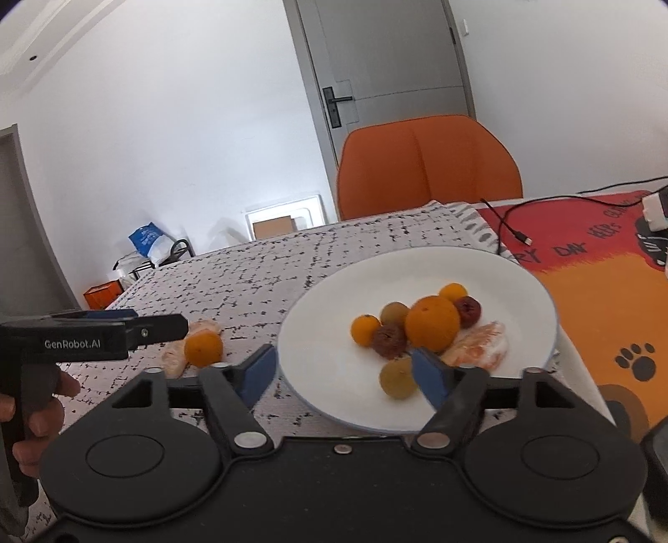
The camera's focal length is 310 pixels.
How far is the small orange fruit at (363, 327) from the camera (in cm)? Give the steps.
Actual size: about 2.5 cm
Opposite edges: (356, 344), (370, 315)
Size in pixels = sqrt((370 - 356)^2 + (344 - 315)^2) = 32 px
Depth = focal length * actual size / size in pixels = 310 * 2.5 / 32 = 24.2 cm
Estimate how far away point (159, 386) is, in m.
0.07
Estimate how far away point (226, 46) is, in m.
1.33
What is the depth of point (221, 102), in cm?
150.2
